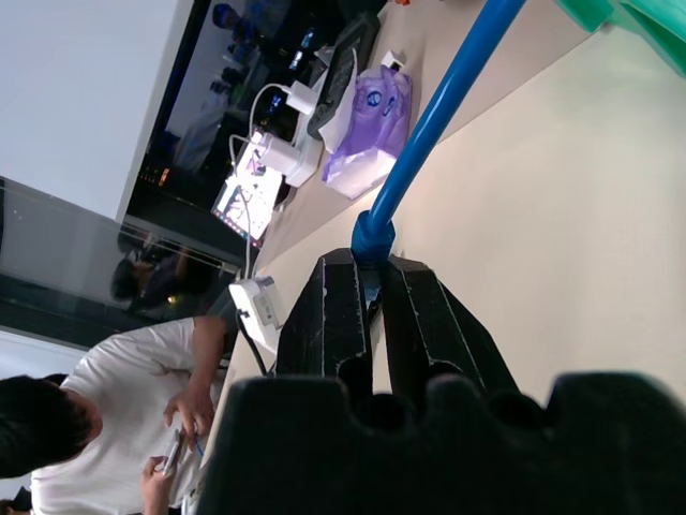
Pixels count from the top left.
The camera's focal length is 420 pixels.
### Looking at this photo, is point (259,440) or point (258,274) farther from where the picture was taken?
point (258,274)

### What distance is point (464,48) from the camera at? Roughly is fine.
3 in

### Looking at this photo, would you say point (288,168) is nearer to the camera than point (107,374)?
yes

